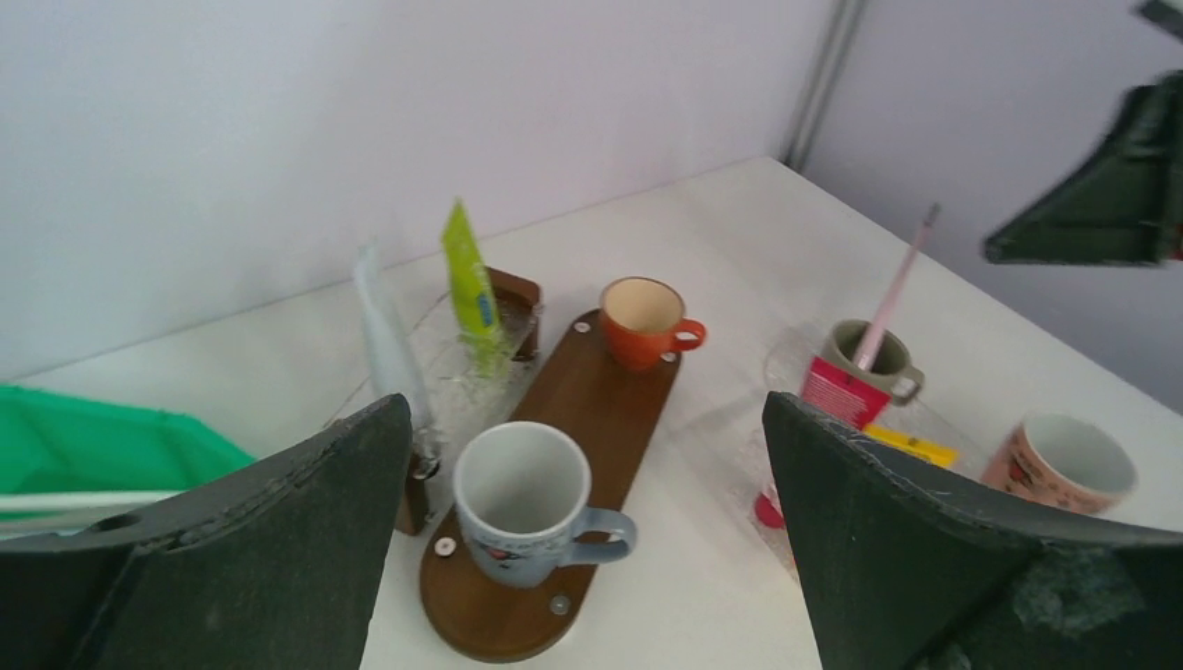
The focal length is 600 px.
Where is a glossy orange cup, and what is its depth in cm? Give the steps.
Location: (646, 328)
Opposite edges: (604, 336), (682, 302)
Apparent size = sqrt((682 - 604)^2 + (336 - 302)^2) = 85 px
Physical size ≈ 6.7 cm
Distance = focal length * physical size / apparent size = 600 * 6.7 / 85 = 47.3 cm
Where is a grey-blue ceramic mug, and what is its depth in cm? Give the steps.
Location: (523, 471)
Opposite edges: (460, 523), (590, 482)
Apparent size = sqrt((590 - 460)^2 + (523 - 482)^2) = 136 px
Physical size ≈ 6.8 cm
Distance = focal length * physical size / apparent size = 600 * 6.8 / 136 = 30.0 cm
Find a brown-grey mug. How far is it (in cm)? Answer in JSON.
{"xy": [893, 369], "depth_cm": 49.6}
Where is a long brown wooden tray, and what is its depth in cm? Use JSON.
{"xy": [498, 621], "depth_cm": 33.9}
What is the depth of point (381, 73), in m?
0.461
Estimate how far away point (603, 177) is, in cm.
67.5
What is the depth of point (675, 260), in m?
0.639
